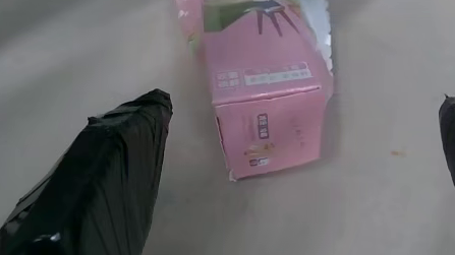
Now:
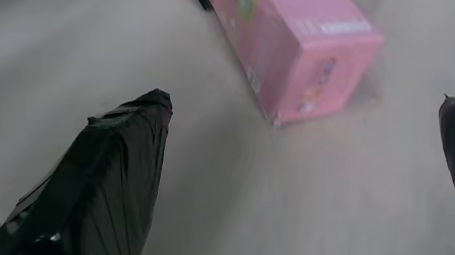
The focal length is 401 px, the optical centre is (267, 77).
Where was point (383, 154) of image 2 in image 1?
[396, 214]
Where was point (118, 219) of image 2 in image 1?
on the gripper
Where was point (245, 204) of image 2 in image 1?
out of view
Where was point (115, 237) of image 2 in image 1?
on the gripper
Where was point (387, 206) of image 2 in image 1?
out of view
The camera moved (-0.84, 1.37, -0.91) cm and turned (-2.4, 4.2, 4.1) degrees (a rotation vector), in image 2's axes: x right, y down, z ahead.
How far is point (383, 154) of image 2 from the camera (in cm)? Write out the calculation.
In image 1: (396, 214)
Lens distortion: small
Corrected for the turn = (396, 214) rotated by (2.4, -4.2, -4.1) degrees = (371, 185)
Disparity in y = 185 - 154 = 31 px
Pixels from centre = 185 - 77 = 108 px
Depth = (focal length · move down - pixels from centre · move ahead) / disparity = (401 · 1.37 - 108 · (-0.91)) / 31 = (549.37 - (-98.28)) / 31 = 647.65 / 31 = 20.9 cm
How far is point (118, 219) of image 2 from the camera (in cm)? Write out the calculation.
In image 1: it moves with the camera, so can't triangulate
Estimated depth ≈ 6.9 cm
